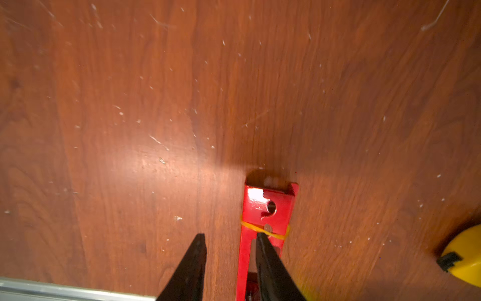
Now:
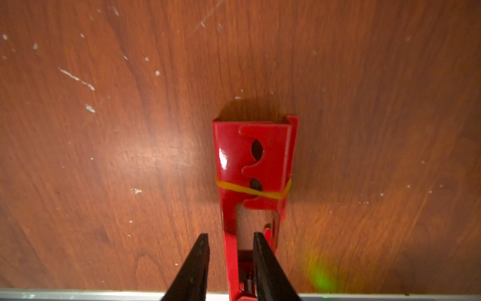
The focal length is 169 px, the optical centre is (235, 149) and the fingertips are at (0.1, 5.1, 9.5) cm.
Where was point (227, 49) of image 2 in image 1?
[258, 140]
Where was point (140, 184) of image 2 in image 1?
[182, 214]
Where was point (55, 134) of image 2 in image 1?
[133, 173]
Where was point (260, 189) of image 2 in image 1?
[270, 231]
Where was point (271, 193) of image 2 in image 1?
[277, 235]
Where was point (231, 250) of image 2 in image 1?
[242, 271]
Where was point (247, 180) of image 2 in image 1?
[262, 224]
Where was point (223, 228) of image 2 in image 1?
[236, 253]
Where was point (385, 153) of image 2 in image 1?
[353, 214]
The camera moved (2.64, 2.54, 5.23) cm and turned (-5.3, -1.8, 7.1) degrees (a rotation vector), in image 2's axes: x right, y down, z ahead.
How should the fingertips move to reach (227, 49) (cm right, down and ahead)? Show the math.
In image 1: (258, 140)
Lens distortion: small
With the camera's turn undone = (258, 140) rotated by (5.3, 1.8, -7.1) degrees = (261, 121)
Parallax in y = 121 − 49 = 72 px
Pixels from centre = 121 − 149 = -28 px
Depth = (focal length × move down − pixels from centre × move ahead) / parallax = (169 × 2.54 − (-28) × 5.23) / 72 = (429.26 − (-146.44)) / 72 = 575.7 / 72 = 8.0 cm
Right of the camera ≈ -0.4 cm
Down from the camera ≈ -4.4 cm
From the fingertips = (right, down, depth) − fingertips = (-0.4, -4.4, 8.0) − (0.1, 5.1, 9.5) = (-0.5, -9.5, -1.5) cm
Between the fingers? no
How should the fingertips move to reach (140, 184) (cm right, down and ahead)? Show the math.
In image 1: (182, 214)
Lens distortion: small
With the camera's turn undone = (182, 214) rotated by (5.3, 1.8, -7.1) degrees = (196, 202)
Parallax in x = 196 − 140 = 56 px
Pixels from centre = 196 − 235 = -39 px
Depth = (focal length × move right − pixels from centre × move ahead) / parallax = (169 × 2.64 − (-39) × 5.23) / 56 = (446.16 − (-203.97)) / 56 = 650.13 / 56 = 11.6 cm
Right of the camera = (x − centre x) × depth / focal length = (140 − 235) × 11.6 / 169 = -6.5 cm
Down from the camera = (y − centre y) × depth / focal length = (184 − 149) × 11.6 / 169 = 2.4 cm
From the fingertips = (right, down, depth) − fingertips = (-6.5, 2.4, 11.6) − (0.1, 5.1, 9.5) = (-6.6, -2.7, 2.1) cm
Between the fingers? no
